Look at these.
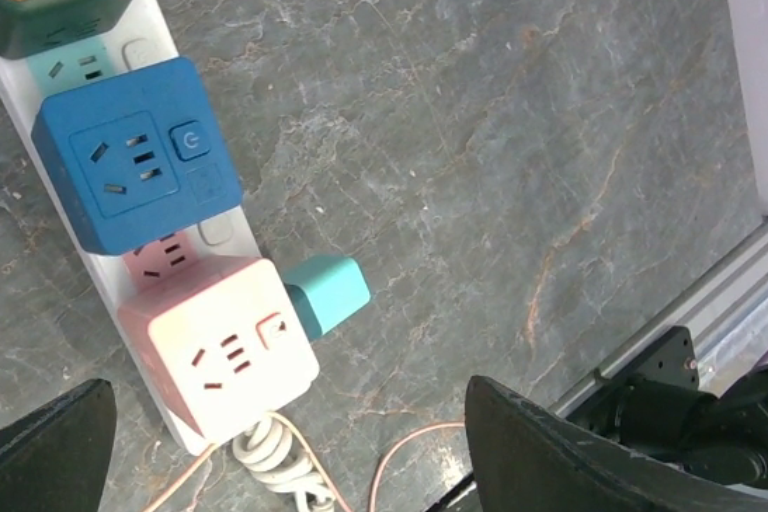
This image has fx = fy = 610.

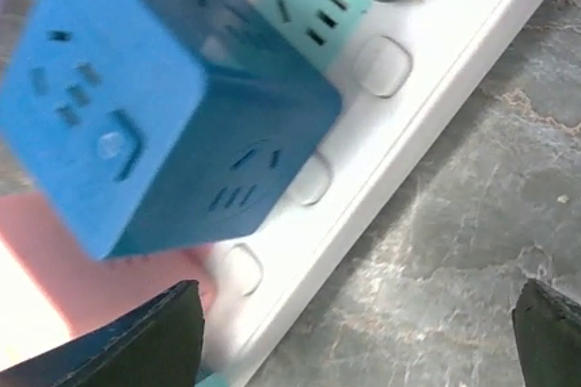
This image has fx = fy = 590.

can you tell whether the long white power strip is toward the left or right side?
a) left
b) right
b
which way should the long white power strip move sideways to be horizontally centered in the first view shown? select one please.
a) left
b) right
b
